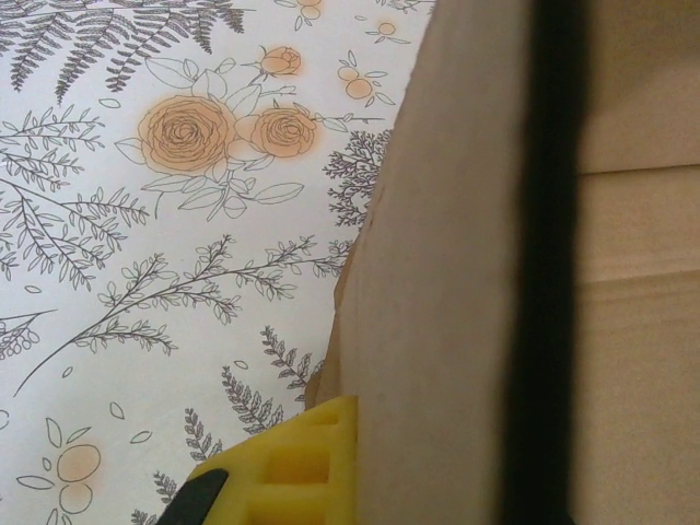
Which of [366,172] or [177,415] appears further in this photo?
[366,172]

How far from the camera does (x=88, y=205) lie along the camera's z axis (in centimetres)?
16.5

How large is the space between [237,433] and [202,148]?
115 millimetres

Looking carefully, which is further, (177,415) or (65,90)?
(65,90)

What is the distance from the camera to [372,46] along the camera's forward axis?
21.0 centimetres

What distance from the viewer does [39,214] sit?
16.2 centimetres

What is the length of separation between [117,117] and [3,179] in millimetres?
49

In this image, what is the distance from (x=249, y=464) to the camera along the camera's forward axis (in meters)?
0.07

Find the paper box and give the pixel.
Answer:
(438, 273)

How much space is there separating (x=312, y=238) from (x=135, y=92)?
0.340ft

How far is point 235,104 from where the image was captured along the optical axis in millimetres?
189

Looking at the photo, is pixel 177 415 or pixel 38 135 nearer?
pixel 177 415

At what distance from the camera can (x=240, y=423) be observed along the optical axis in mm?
145

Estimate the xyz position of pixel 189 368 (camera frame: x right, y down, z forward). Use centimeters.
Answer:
(-5.8, 3.7, 14.9)

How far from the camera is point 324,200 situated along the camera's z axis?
0.18m

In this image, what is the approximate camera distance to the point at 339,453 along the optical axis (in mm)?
69

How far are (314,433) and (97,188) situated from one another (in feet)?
0.48

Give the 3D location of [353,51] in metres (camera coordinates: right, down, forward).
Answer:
(0.000, -0.103, 0.207)
